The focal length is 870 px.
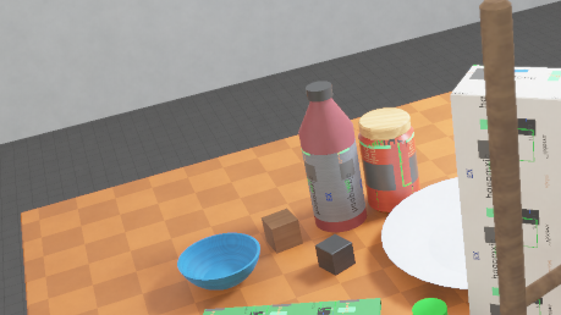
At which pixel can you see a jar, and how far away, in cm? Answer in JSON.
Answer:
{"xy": [388, 158], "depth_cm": 103.4}

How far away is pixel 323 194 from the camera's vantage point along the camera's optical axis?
3.414 ft

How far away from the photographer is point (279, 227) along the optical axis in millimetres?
1031

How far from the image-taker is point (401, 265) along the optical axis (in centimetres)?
93.1

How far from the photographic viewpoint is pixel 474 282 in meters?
0.732

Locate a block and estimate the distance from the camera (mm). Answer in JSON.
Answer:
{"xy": [335, 254], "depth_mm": 968}

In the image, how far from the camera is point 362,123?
1044mm

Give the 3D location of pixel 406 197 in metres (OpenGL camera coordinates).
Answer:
(0.154, -0.048, -1.060)

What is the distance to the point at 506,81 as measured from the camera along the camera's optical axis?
316mm

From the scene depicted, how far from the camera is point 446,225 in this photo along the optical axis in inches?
40.24

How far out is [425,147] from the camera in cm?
121.9
